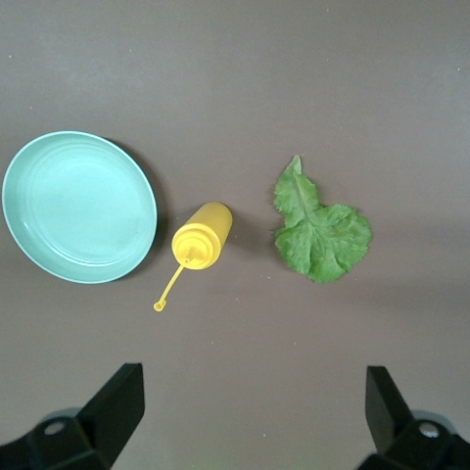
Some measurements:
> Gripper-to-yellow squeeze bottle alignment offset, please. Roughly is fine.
3 inches left, 1 inch up.
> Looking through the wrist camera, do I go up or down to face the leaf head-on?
Up.
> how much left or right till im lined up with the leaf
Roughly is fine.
3 inches right.
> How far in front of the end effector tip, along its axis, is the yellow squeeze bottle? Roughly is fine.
8 inches.
